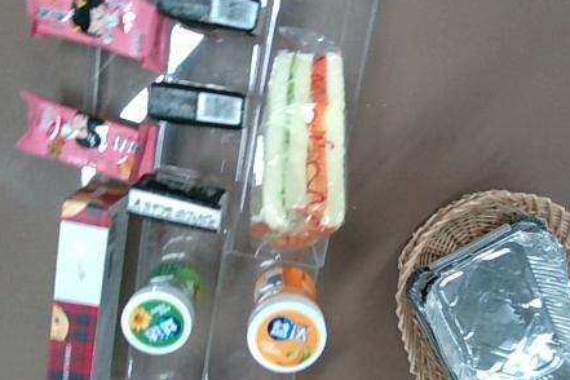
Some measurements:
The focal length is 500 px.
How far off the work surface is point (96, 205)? It's 10.8 centimeters up.
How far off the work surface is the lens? The camera is at 53.9 centimeters.
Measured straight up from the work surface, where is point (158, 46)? It's 5.7 centimeters up.
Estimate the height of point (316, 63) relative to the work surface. Its height is 15.8 centimeters.
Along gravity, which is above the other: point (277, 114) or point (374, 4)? It's point (277, 114).
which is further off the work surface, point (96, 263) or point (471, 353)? Point (96, 263) is higher.
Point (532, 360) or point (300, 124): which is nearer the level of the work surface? It's point (532, 360).
